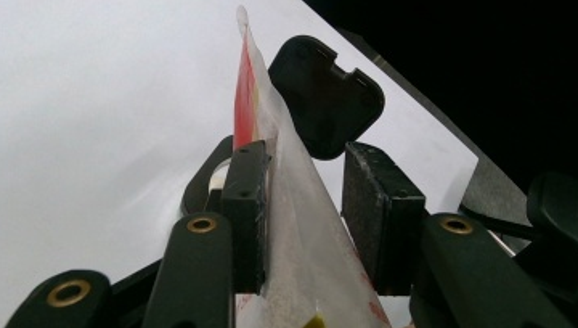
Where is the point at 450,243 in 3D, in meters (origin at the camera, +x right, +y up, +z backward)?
(0.032, -0.016, -0.070)

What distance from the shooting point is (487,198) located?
4.637ft

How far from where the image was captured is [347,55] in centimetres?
46.1

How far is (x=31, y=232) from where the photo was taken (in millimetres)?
237

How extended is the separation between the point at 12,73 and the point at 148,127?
117 millimetres

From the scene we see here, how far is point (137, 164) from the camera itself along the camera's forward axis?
0.948 feet

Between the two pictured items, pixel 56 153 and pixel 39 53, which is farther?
pixel 39 53

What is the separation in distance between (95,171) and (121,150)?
0.089 ft

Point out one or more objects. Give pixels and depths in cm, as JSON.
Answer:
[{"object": "black lid", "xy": [323, 92], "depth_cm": 21.7}, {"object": "pouch", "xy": [291, 238], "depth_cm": 8.5}]

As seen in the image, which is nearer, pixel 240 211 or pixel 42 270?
pixel 240 211

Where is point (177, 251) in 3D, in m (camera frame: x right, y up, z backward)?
(-0.021, -0.016, -0.064)

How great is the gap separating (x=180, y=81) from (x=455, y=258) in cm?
32.4

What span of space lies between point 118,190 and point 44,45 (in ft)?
0.500

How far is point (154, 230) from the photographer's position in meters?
0.273

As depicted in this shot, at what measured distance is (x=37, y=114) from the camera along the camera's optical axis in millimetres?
272

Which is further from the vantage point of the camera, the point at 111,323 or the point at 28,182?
the point at 28,182

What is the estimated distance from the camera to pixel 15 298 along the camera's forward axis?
218 millimetres

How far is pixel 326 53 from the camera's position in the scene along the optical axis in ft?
0.672
